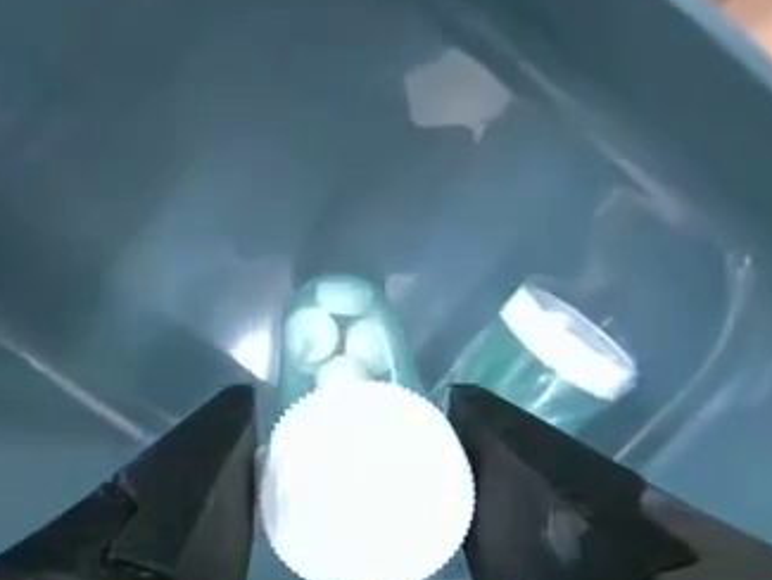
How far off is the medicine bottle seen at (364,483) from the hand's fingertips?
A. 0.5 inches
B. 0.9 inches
B.
